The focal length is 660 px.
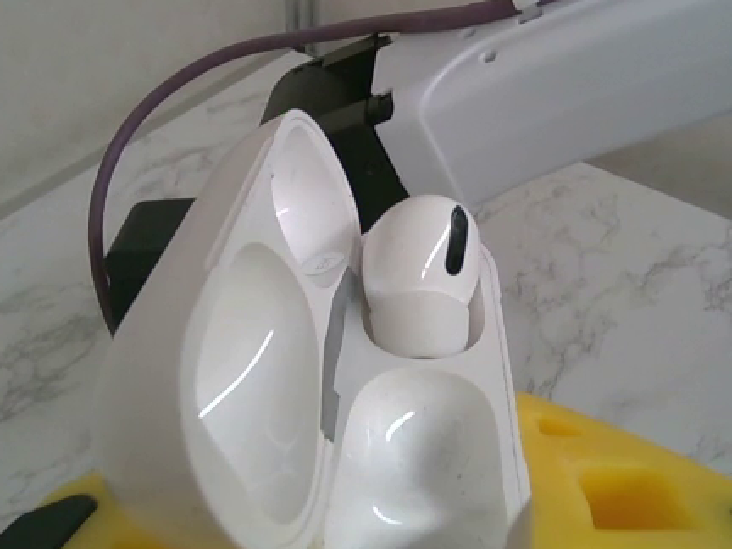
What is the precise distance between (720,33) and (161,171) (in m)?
0.563

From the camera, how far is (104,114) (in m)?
0.691

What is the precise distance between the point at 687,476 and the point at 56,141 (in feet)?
2.291

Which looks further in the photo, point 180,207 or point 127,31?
point 127,31

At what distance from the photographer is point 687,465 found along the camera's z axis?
6.7 centimetres

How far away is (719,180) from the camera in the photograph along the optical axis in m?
0.700

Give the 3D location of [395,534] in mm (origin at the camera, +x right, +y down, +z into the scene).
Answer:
(3, 24, 64)

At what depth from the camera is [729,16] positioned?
182 millimetres

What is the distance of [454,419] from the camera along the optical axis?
0.070m

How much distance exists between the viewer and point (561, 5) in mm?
202

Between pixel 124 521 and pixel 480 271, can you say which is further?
pixel 480 271

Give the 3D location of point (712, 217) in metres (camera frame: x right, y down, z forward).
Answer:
(0.351, -0.057, 0.645)

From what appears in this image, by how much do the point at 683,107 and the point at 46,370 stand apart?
45.4 cm

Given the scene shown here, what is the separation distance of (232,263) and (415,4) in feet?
2.607

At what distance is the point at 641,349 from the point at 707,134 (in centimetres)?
29.6

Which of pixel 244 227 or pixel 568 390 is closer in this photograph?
pixel 244 227

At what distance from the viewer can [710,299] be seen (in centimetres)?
56.7

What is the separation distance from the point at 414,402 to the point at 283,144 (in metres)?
0.034

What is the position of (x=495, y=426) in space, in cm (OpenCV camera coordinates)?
(1.3, 1.5, 6.7)

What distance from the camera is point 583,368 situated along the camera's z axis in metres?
0.510

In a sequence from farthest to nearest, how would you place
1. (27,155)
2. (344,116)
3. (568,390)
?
(27,155) → (568,390) → (344,116)

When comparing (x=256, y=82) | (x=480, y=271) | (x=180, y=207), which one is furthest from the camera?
(x=256, y=82)

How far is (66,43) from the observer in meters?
0.614
